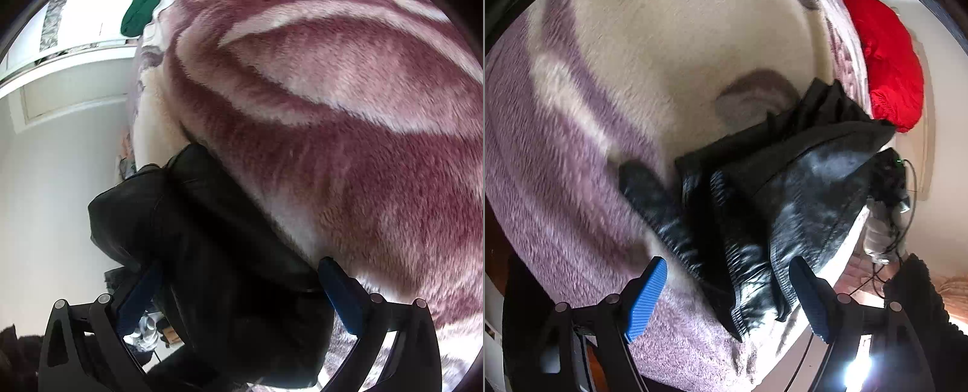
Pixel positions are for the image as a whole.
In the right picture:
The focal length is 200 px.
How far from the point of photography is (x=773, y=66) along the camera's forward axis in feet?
0.629

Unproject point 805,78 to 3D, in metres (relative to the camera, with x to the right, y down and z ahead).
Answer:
(0.116, -0.172, 0.239)

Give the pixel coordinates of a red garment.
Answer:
(889, 62)

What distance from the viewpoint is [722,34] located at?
0.141m

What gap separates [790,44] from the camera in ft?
0.675

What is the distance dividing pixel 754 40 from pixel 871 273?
6.635 ft

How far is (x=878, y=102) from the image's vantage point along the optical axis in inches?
27.21

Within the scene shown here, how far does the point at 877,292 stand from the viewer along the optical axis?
1.283 meters

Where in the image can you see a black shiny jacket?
(776,193)

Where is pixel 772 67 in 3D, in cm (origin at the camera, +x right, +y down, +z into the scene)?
(5.3, -14.7, 19.1)

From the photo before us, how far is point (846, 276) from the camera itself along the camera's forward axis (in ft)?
4.993

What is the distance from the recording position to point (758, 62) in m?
0.175

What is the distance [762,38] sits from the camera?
0.172 metres
